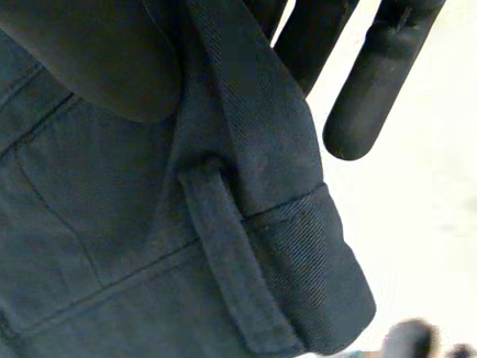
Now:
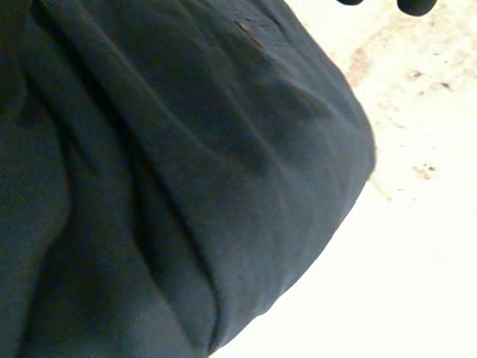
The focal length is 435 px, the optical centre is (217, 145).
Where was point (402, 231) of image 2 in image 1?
[331, 169]
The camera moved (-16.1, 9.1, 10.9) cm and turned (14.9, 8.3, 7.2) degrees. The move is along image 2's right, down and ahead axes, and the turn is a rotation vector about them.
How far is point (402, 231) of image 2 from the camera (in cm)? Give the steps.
In image 1: (331, 169)
Lens distortion: small
Corrected for the turn = (331, 169) rotated by (-14.9, -8.3, -7.2) degrees = (278, 273)
Disparity in x = 278 - 402 = -124 px
Pixels from centre = 278 - 217 = 61 px
Depth = (focal length · move right - pixels from centre · move ahead) / disparity = (435 · (-16.1) - 61 · 10.9) / (-124) = (-7003.5 - 664.9) / (-124) = -7668.4 / (-124) = 61.8 cm
